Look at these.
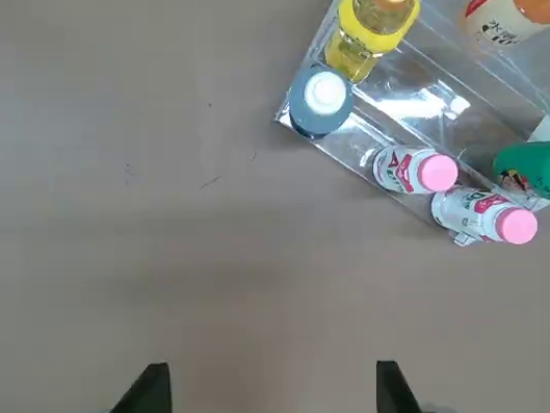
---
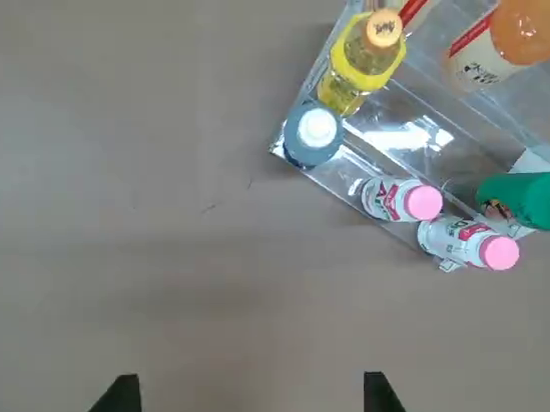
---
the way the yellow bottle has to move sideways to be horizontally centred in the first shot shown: left.
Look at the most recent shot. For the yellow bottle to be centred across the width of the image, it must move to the left.
